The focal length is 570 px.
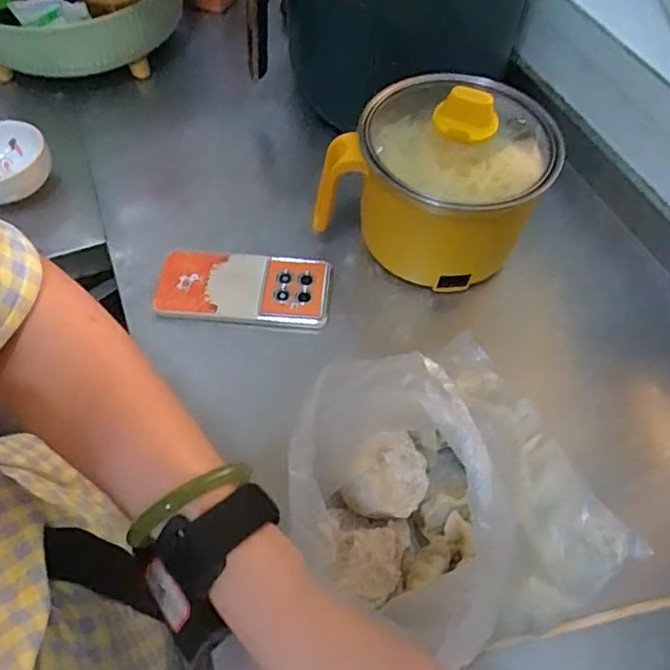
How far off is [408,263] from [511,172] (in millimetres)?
137

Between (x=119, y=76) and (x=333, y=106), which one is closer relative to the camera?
(x=119, y=76)

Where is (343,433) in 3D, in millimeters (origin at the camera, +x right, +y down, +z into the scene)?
(5, 62, 360)

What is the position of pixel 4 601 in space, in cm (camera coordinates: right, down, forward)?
(-14.6, 11.8, 25.1)

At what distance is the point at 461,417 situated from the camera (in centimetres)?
27.4

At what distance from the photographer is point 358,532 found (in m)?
0.384

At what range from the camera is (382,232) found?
0.563 meters

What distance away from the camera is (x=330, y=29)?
2.545 ft

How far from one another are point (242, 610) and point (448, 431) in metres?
0.130

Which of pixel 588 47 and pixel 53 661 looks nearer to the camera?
pixel 53 661

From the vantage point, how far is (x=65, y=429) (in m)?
0.282

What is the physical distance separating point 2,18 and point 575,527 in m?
0.762

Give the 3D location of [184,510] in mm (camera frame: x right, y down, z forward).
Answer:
(-72, 85, 273)

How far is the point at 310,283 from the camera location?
0.550m

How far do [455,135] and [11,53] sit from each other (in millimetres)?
554

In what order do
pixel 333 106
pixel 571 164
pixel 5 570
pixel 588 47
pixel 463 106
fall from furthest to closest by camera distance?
1. pixel 333 106
2. pixel 588 47
3. pixel 571 164
4. pixel 463 106
5. pixel 5 570

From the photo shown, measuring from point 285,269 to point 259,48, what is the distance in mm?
294

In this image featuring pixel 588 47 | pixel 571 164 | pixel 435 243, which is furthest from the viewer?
pixel 588 47

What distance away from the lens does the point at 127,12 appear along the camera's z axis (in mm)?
700

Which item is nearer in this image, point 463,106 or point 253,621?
point 253,621

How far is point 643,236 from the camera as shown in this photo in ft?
2.163

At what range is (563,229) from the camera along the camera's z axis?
0.642 meters

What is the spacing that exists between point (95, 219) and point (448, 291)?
1.273ft
